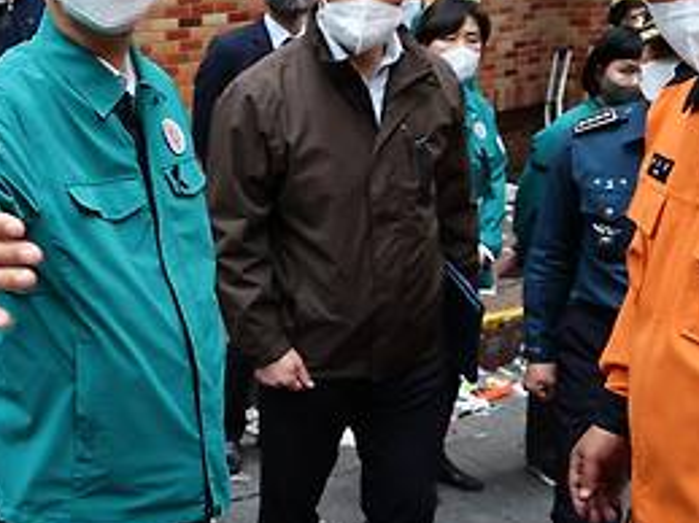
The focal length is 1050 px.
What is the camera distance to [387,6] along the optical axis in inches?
107

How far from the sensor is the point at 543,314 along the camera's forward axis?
316 centimetres

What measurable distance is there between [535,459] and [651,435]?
2763 mm

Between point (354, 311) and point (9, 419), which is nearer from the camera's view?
point (9, 419)

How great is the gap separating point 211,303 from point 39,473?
468 millimetres

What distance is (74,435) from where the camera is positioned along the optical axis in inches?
70.2

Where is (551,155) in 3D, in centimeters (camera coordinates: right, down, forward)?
(64, -35, 353)

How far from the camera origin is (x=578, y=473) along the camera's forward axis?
7.39 feet

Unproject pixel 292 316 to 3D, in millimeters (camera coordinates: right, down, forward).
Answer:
(-153, 144, 2771)

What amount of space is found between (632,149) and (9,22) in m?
3.00

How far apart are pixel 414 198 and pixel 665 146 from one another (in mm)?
845

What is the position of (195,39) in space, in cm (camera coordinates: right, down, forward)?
(-106, -154, 713)

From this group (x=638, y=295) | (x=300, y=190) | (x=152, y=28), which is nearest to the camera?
(x=638, y=295)

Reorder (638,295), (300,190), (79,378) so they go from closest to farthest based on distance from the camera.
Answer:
(79,378), (638,295), (300,190)

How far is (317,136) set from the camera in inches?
105

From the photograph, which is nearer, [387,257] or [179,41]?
[387,257]

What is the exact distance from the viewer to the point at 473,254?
3080mm

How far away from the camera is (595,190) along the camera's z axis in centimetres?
297

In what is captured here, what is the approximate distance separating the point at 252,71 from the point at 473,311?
91cm

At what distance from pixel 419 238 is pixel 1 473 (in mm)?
1327

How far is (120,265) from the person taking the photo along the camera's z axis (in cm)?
179

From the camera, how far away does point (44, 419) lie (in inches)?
70.4
